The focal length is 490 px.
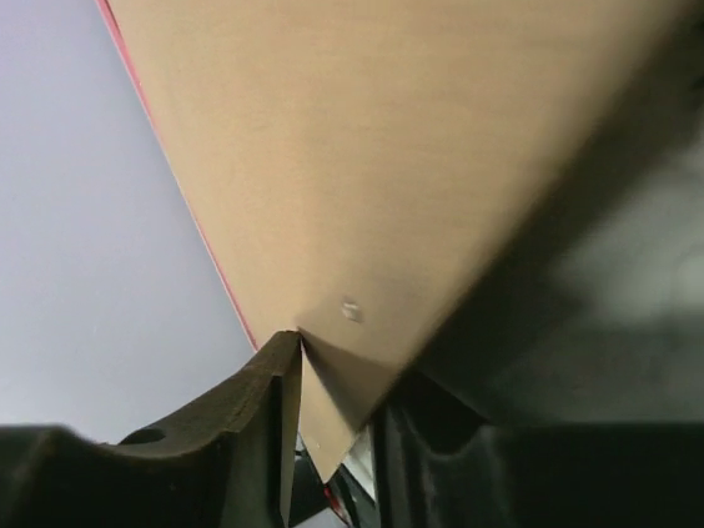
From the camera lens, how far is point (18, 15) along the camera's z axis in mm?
727

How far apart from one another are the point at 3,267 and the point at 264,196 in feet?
2.44

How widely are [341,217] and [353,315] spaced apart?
0.081 feet

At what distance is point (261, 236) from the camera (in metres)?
0.16

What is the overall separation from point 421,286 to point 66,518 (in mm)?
61

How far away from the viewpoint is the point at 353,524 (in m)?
0.48

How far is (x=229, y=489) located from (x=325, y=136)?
0.211 ft

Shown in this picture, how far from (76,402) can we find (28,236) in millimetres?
257

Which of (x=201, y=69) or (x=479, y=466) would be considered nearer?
(x=479, y=466)

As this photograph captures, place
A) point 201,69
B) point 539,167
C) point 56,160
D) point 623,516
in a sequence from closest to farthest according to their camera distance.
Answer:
1. point 623,516
2. point 539,167
3. point 201,69
4. point 56,160

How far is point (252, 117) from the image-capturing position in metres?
0.13

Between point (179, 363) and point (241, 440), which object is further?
point (179, 363)

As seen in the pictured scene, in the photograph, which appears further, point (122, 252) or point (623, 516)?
point (122, 252)

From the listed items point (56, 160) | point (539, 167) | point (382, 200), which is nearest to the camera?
point (539, 167)

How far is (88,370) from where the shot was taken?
0.73m

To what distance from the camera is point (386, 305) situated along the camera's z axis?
97 millimetres

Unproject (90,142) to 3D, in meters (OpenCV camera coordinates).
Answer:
(-0.399, -0.184, 0.748)

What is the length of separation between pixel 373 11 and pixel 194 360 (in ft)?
2.54

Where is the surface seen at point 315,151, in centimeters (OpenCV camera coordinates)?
(-0.8, -2.3, 10.2)

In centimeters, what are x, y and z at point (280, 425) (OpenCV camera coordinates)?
(-1.5, 3.4, 10.3)

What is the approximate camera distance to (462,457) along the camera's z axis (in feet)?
0.14

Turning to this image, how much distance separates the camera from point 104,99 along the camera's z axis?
2.478 feet

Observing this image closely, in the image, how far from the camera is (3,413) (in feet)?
2.29
